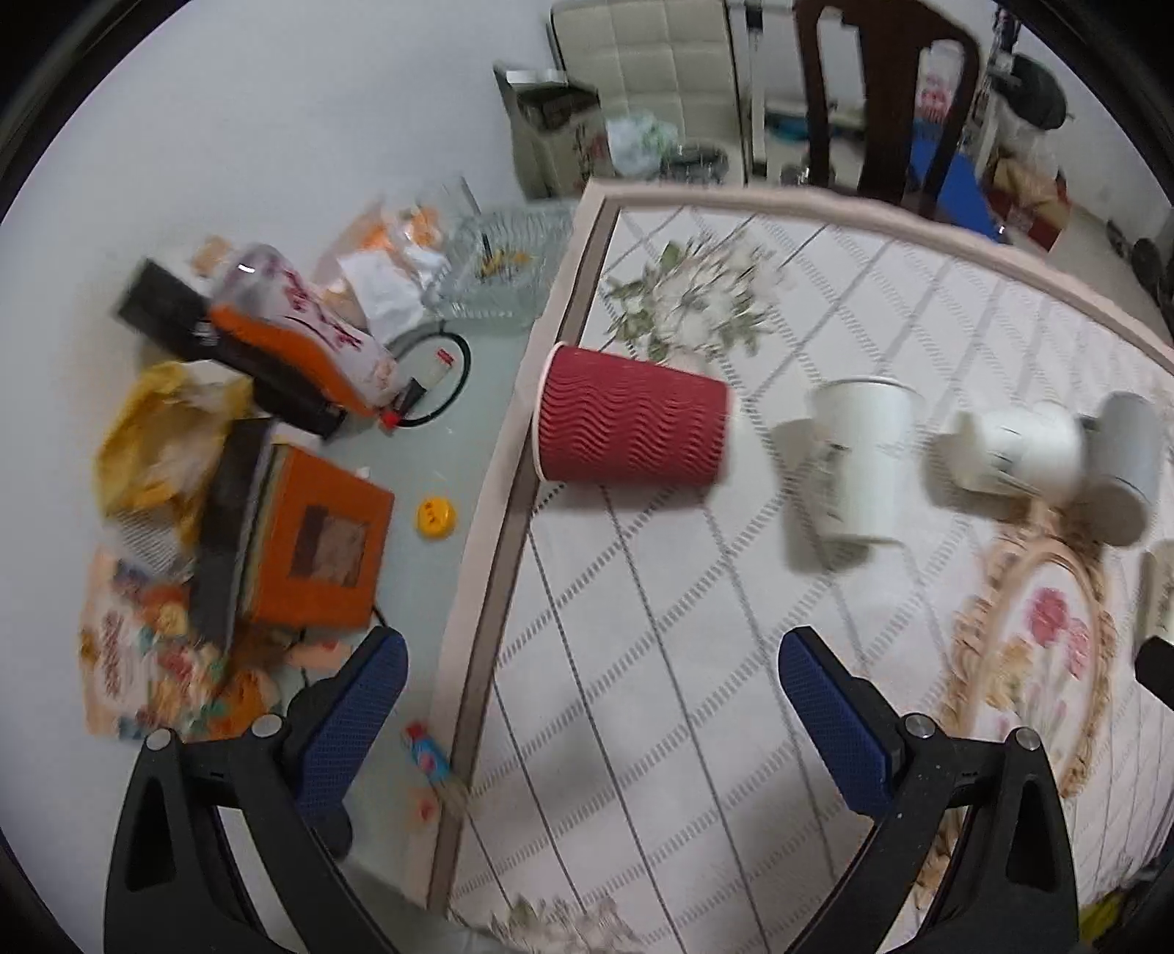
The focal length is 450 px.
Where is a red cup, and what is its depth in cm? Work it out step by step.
Pixel: (613, 419)
Edges: (535, 408), (725, 438)
Size in pixels = √((725 − 535)² + (438 − 408)²) = 192 px
Physical size ≈ 12.9 cm
Distance = focal length × physical size ÷ size in pixels = 450 × 12.9 ÷ 192 = 30.2 cm
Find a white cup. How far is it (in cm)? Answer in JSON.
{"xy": [866, 419], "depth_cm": 25.8}
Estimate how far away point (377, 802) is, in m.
0.306
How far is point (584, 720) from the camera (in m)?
0.309
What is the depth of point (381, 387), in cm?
40.1
